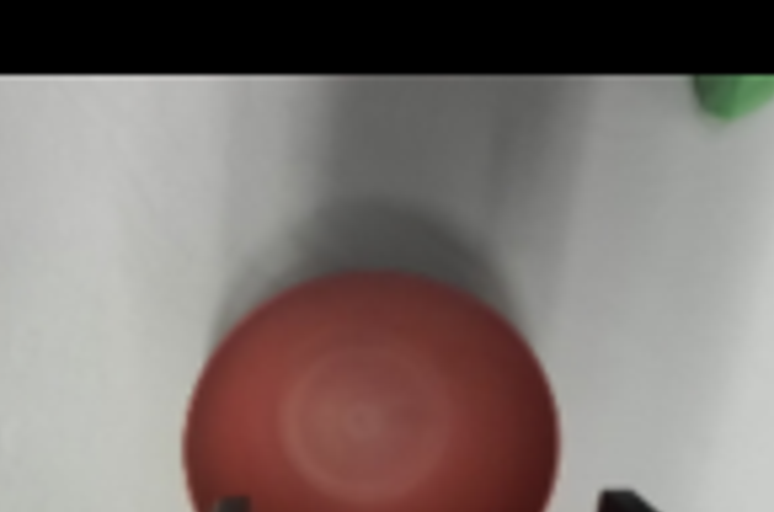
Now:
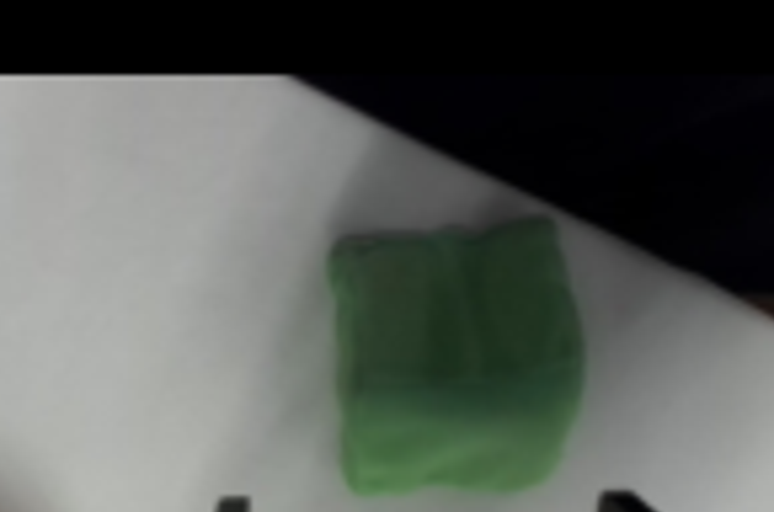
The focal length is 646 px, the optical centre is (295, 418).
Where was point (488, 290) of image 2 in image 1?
out of view
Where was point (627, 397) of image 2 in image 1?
out of view
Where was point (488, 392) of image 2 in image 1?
out of view
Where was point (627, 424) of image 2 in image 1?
out of view
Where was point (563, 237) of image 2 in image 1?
out of view
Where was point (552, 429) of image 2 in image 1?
out of view
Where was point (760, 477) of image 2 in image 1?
out of view
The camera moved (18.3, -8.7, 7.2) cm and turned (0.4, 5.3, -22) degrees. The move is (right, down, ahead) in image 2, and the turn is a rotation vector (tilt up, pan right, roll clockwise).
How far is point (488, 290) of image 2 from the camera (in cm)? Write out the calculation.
In image 1: out of view, so can't triangulate
Depth ≈ 21.5 cm
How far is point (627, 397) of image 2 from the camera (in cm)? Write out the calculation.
In image 1: out of view, so can't triangulate
Depth ≈ 24.5 cm
